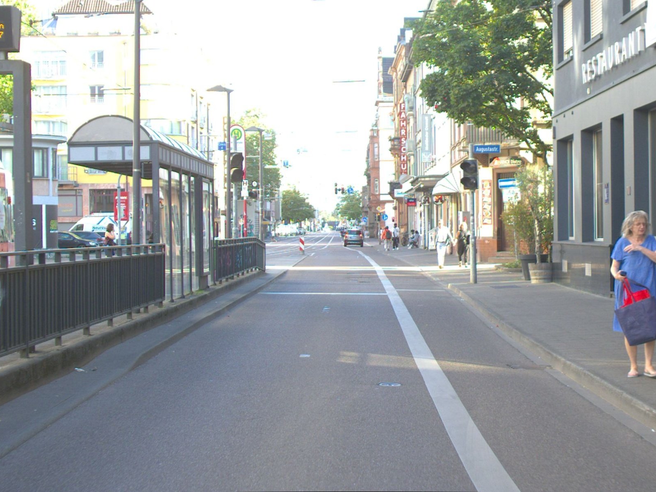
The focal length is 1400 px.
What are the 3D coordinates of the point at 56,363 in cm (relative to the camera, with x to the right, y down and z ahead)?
(-250, 107, 1299)

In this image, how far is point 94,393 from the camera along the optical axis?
12704 millimetres

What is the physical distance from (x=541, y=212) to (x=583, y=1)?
7.75 m

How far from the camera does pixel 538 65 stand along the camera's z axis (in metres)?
47.7

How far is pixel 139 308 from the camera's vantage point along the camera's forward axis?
697 inches

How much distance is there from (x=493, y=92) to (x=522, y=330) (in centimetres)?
2266

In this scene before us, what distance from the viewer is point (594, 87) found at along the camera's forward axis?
2964 centimetres

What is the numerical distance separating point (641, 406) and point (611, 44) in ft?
54.3

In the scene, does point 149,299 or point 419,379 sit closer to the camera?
point 419,379

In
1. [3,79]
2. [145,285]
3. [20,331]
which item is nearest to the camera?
[20,331]

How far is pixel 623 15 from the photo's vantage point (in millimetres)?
26281

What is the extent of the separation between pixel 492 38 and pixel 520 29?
283 cm

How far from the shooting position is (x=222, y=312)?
23.2 m

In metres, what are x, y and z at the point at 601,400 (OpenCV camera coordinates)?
(2.52, 1.41, 12.90)

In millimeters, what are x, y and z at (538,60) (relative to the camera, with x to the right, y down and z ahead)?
(6529, -5717, 43435)

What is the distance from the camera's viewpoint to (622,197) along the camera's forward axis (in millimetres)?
26465

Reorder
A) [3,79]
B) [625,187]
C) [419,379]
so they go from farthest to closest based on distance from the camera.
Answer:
[625,187] → [419,379] → [3,79]

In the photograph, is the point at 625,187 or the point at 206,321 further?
the point at 625,187

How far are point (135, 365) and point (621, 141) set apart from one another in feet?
46.3

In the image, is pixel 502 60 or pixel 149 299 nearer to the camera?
pixel 149 299

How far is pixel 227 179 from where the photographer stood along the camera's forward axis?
2924 centimetres

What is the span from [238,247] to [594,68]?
335 inches

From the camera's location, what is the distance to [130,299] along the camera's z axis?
17018mm
